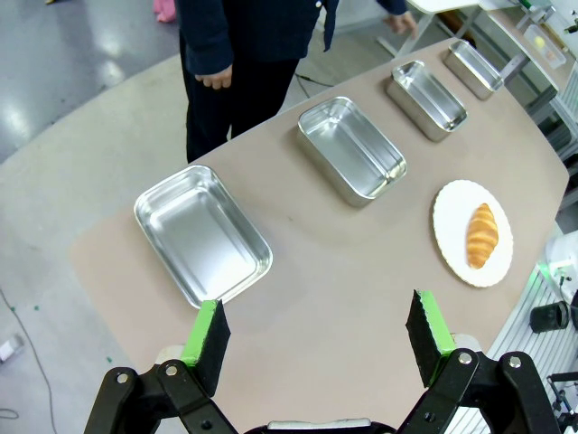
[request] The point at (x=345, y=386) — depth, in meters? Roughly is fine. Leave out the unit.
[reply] 0.44
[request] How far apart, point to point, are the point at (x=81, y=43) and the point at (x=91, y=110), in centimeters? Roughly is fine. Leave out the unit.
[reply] 63
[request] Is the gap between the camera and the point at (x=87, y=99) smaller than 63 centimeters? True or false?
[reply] false
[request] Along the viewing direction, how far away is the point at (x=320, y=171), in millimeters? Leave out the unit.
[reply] 548
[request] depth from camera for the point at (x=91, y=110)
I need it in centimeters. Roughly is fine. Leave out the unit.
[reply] 146
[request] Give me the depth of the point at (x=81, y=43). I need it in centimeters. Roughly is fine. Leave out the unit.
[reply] 158
